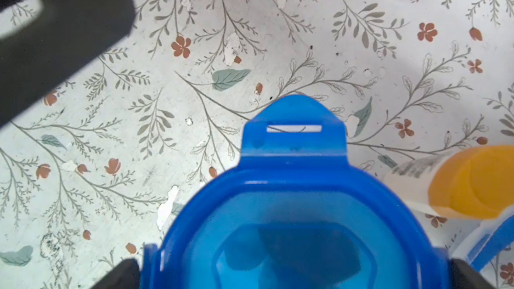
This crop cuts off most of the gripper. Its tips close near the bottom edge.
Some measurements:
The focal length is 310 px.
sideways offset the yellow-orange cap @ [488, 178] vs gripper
right by 7.3 centimeters

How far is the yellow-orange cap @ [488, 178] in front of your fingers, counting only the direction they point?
3.1 centimeters

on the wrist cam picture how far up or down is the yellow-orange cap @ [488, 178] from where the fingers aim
up by 1.1 centimeters

